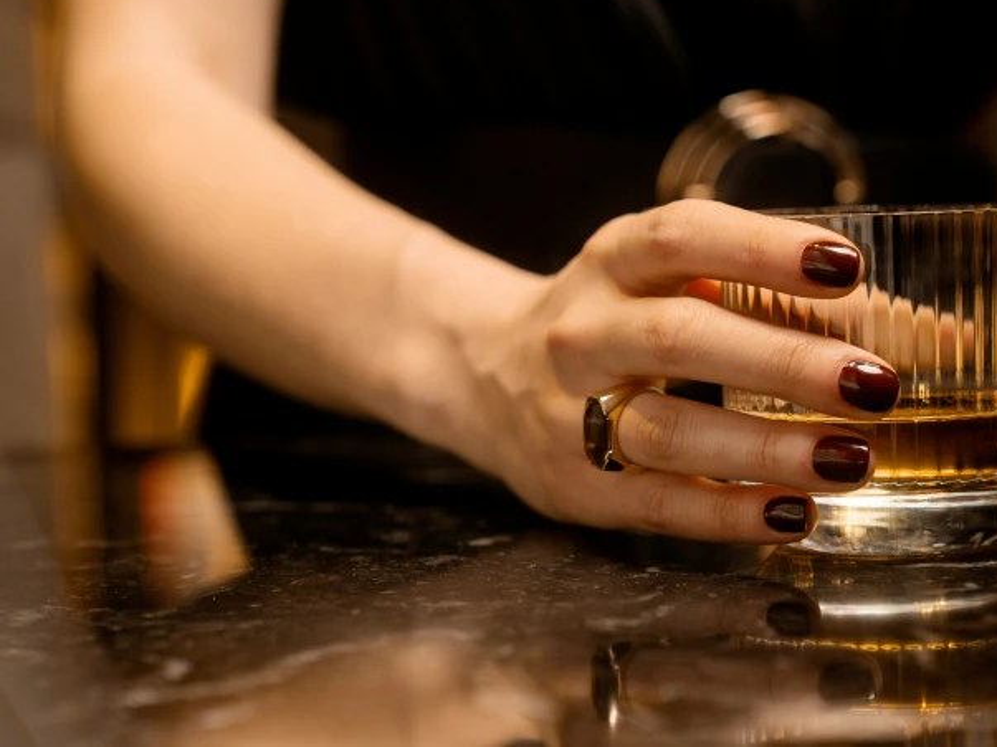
Q: Tell me the distance between the ribbed glass tumbler at pixel (943, 367) and the black stone ring at pixel (607, 425). Use m. Digits only.
A: 0.085
Q: From the camera, how far is the black stone ring at pixel (607, 425)? Use m. Digits only.
A: 0.559
